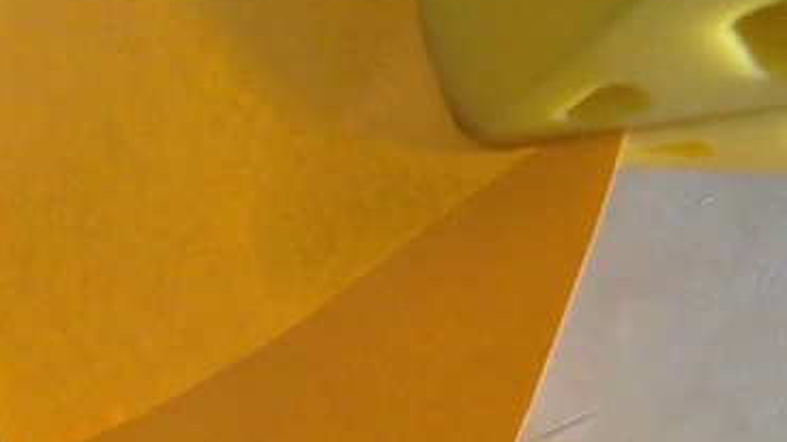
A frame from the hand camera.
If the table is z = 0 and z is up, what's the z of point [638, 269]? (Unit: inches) It's 0.0 in up.
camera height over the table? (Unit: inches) It's 5.0 in up.
